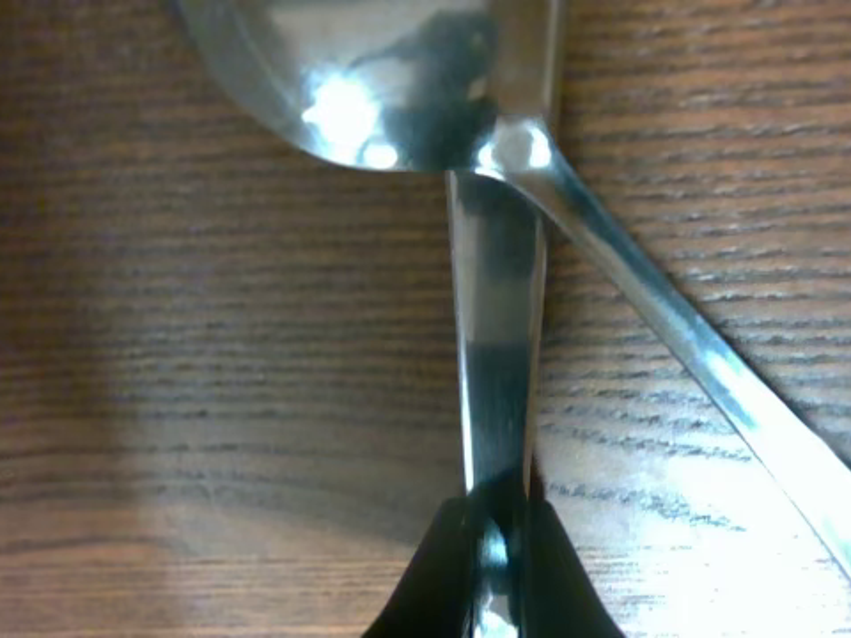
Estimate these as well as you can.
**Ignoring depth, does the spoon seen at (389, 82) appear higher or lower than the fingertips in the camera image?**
Higher

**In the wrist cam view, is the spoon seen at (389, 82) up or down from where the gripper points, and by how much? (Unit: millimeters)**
Up: 68mm

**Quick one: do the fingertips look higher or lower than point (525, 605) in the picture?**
Higher

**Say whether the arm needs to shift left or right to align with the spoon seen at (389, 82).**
Left

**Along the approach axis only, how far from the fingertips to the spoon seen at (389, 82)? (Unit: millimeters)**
7mm

